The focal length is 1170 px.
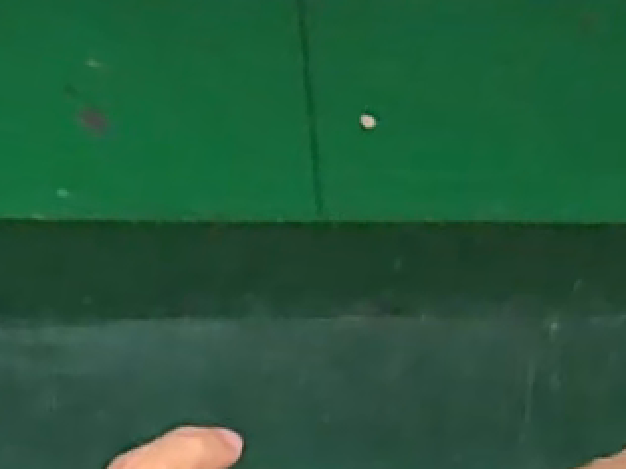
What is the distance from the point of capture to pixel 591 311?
1.334ft

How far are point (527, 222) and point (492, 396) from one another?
73 millimetres

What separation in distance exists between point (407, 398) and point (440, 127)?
4.59 inches

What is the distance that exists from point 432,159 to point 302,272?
77mm

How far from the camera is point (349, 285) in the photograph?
399 millimetres

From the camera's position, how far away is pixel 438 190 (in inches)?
17.08

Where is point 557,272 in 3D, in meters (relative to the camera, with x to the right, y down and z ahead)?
(0.087, 0.014, 0.416)

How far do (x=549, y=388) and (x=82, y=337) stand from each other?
0.516ft

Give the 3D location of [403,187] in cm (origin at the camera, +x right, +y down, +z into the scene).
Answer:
(3.3, -1.7, 43.5)

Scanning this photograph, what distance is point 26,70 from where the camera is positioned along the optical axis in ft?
1.471

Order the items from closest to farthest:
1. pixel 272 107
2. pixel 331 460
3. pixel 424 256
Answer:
pixel 331 460 → pixel 424 256 → pixel 272 107

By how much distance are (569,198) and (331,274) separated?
0.100 m

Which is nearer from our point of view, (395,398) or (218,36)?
(395,398)

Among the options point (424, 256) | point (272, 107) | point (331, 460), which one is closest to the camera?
point (331, 460)

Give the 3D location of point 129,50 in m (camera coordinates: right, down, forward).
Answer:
(-0.072, -0.072, 0.461)

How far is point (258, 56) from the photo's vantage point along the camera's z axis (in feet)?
1.525

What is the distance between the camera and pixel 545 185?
1.442ft

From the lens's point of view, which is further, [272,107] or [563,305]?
[272,107]

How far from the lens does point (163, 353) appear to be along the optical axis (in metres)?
0.382

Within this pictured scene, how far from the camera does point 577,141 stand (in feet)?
1.489

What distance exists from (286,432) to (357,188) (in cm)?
10.4

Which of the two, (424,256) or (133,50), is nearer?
(424,256)

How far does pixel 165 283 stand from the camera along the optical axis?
0.392 m
